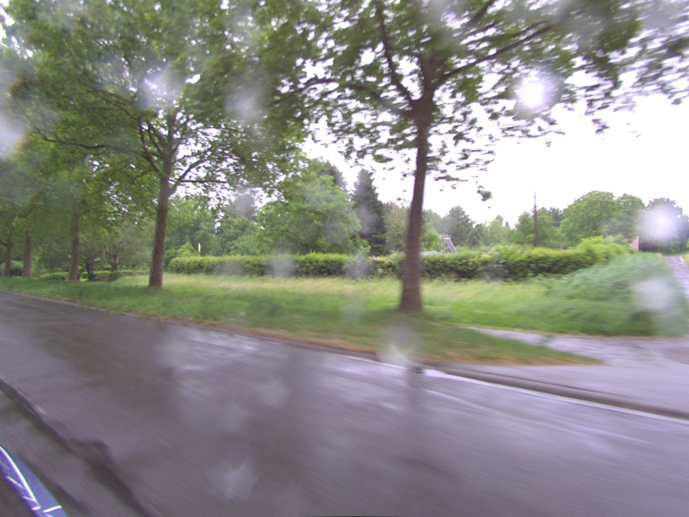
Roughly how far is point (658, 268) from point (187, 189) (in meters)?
24.6

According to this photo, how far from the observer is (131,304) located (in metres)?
14.7

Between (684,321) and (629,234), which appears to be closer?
(684,321)

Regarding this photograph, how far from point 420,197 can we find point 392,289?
15.0 meters

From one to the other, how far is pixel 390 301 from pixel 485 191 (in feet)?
34.4

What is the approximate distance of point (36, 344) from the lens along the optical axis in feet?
28.7

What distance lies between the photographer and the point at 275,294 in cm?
2723

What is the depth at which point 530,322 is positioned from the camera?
1451 cm

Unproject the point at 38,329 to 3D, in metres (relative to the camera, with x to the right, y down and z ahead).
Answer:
(-7.65, 1.72, 11.02)

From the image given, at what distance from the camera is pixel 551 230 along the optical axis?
47.4 m

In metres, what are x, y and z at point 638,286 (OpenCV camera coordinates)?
(11.49, 1.07, 16.42)

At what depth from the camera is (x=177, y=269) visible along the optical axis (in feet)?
164

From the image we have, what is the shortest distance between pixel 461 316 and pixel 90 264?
50.7 meters

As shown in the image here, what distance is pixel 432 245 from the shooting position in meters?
56.0

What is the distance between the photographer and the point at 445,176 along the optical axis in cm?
1224

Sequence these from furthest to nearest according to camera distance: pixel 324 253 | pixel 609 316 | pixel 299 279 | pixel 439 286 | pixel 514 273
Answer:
pixel 324 253 → pixel 299 279 → pixel 439 286 → pixel 514 273 → pixel 609 316

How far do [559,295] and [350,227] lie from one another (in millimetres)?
26163

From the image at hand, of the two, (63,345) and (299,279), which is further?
(299,279)

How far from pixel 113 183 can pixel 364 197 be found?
41.5 metres

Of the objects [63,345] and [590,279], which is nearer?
[63,345]

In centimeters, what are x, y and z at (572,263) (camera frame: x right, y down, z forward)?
(1234, 27, 2287)

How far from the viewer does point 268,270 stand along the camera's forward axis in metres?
36.7

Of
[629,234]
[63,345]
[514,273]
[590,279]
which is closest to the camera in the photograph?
[63,345]
